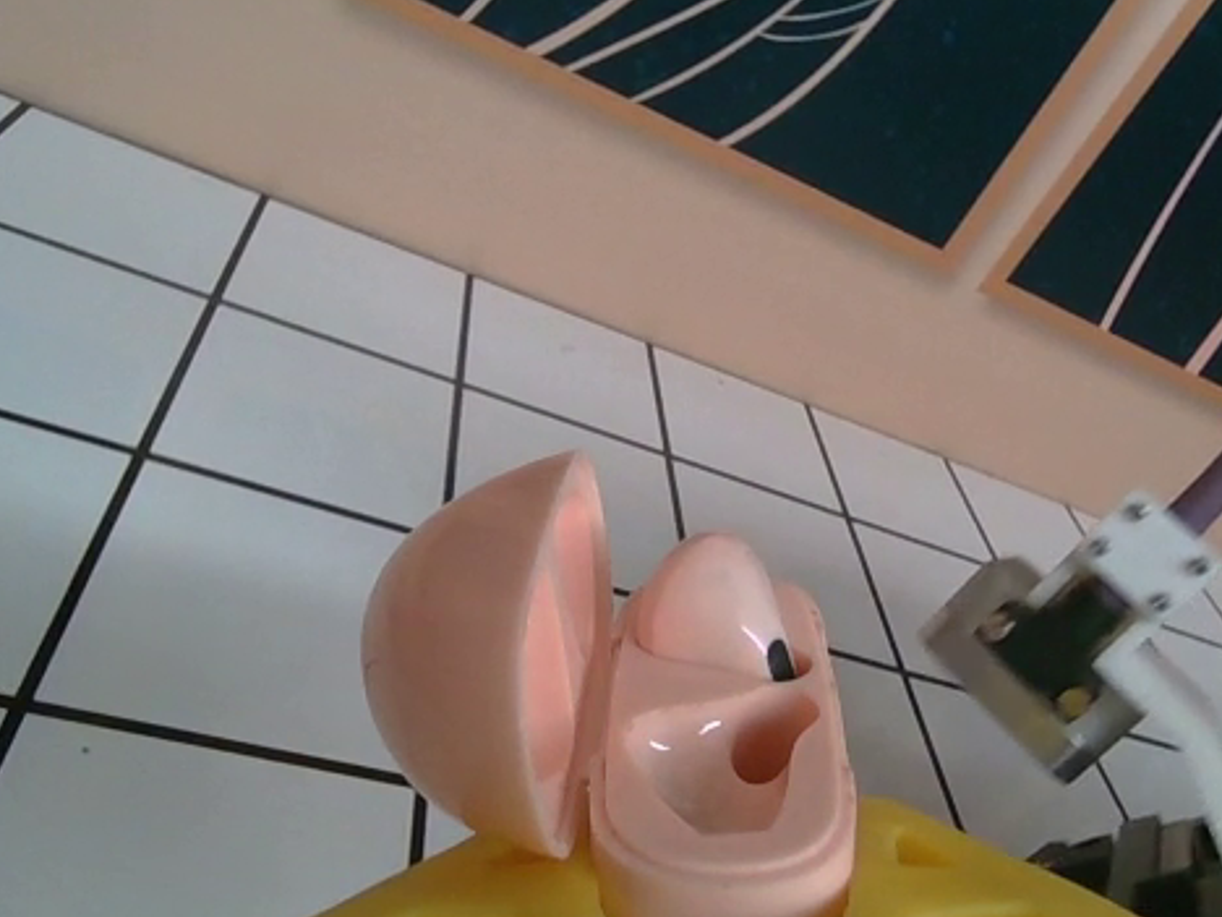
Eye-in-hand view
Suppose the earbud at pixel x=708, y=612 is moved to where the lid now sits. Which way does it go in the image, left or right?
Left
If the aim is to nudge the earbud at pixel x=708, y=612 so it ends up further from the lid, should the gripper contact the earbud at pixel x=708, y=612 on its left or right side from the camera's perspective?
Left
